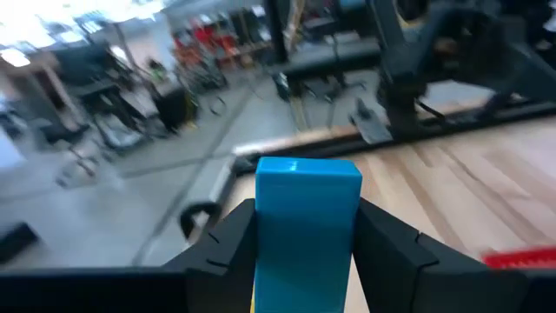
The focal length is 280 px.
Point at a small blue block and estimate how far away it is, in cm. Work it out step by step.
Location: (307, 189)
Endpoints: (258, 235), (352, 235)
Size in pixels = 352 − 258 = 94 px
Real size ≈ 3.1 cm
Depth = focal length × real size ÷ size in pixels = 280 × 3.1 ÷ 94 = 9.2 cm
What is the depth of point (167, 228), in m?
2.064
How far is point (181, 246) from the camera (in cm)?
183.9
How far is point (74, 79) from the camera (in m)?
3.287
